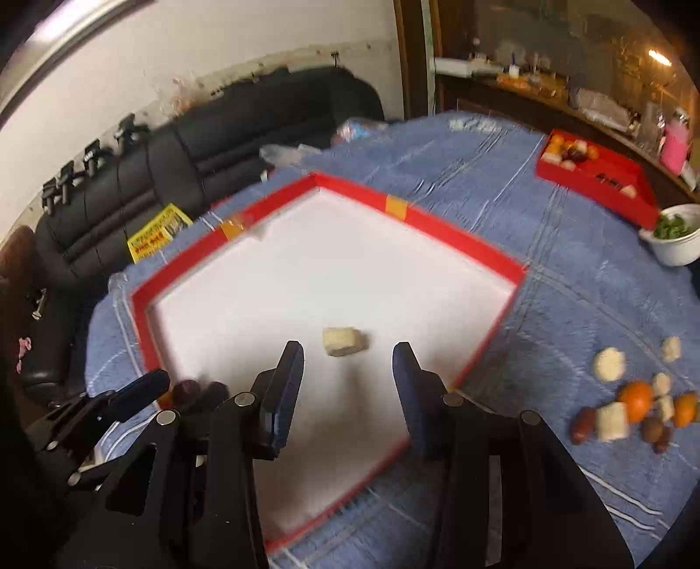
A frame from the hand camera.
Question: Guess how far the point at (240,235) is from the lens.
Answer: Approximately 27.4 cm.

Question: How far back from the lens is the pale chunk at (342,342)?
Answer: Approximately 15.9 cm.

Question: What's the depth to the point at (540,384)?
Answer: Approximately 14.3 cm.

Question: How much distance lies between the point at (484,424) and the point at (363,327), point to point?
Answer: Approximately 13.1 cm.

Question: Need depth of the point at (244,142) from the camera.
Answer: Approximately 91.0 cm.

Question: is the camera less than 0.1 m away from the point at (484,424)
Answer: Yes.

